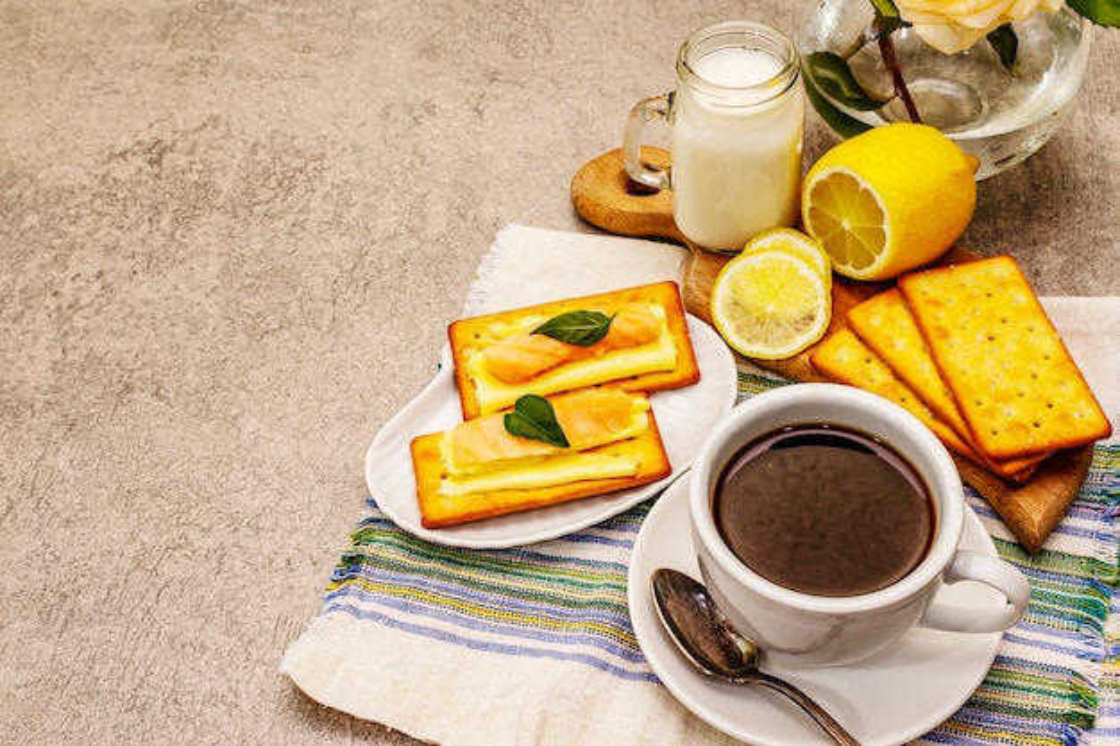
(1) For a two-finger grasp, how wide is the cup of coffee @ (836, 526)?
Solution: 0.094 m
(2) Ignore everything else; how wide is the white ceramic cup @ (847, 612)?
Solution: 0.091 m
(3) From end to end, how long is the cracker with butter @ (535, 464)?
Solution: 0.096 m
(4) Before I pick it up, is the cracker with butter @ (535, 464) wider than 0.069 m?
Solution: Nope
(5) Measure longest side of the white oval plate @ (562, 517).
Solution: 0.150 m
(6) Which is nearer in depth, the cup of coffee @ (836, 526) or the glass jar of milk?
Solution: The cup of coffee
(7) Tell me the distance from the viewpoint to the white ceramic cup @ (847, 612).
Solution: 0.613 m
